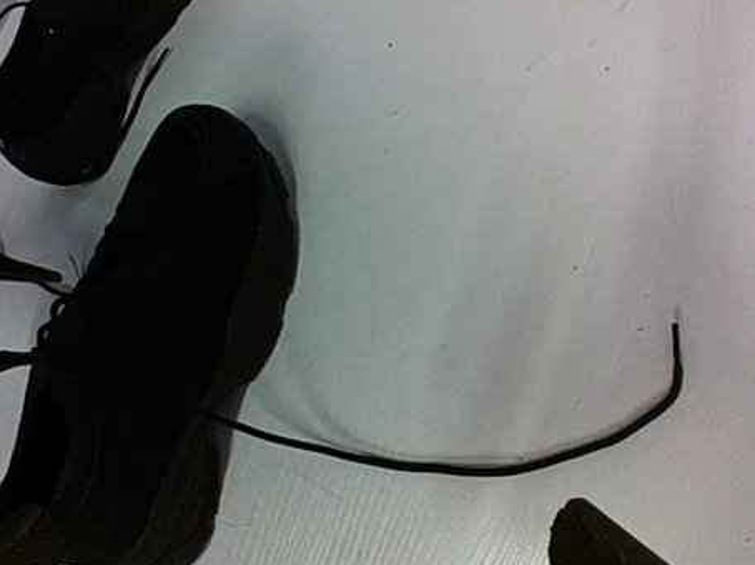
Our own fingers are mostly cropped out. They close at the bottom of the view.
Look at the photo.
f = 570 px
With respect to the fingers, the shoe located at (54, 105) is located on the left.
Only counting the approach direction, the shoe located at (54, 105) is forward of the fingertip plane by 34.1 cm.
